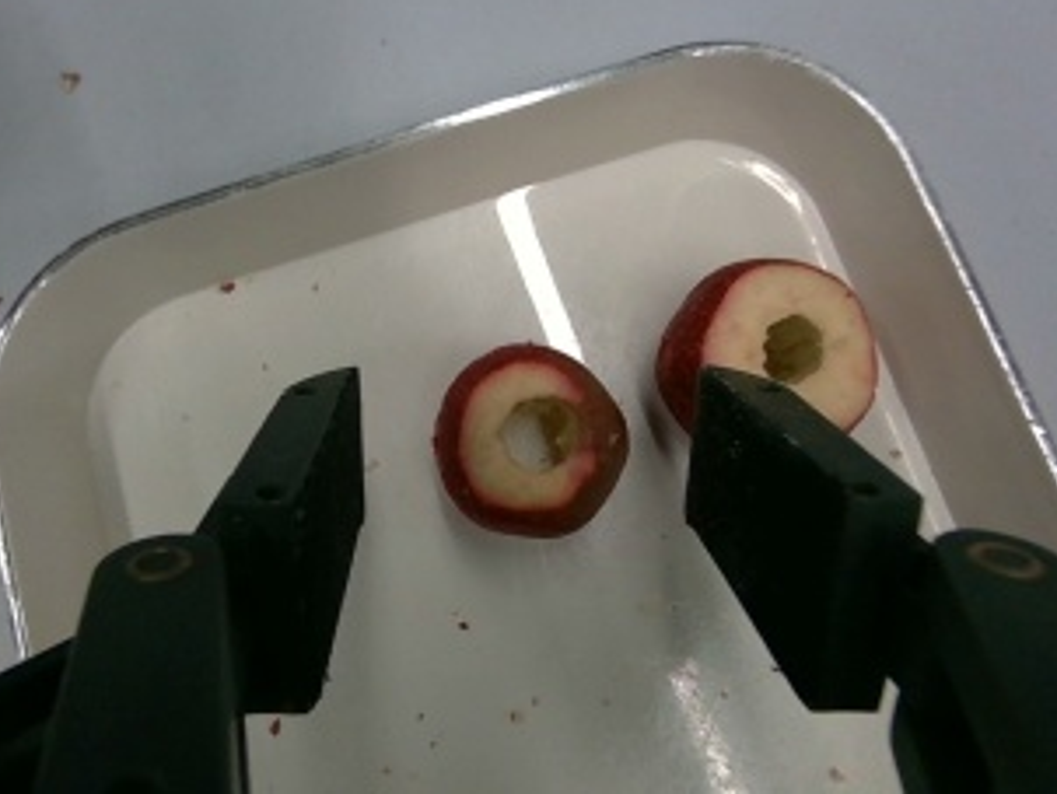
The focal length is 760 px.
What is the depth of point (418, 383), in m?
0.130
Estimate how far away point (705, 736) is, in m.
0.117
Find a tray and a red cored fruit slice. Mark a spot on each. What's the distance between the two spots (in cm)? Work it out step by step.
Tray: pixel (551, 666), depth: about 12.0 cm
Red cored fruit slice: pixel (530, 424), depth: about 11.9 cm
Offset in the image plane: about 3.8 cm
Depth offset = 12.0 - 11.9 = 0.1 cm
Distance = sqrt(offset in the image plane^2 + depth offset^2) = sqrt(3.8^2 + 0.1^2) = 3.8 cm
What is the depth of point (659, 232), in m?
0.133
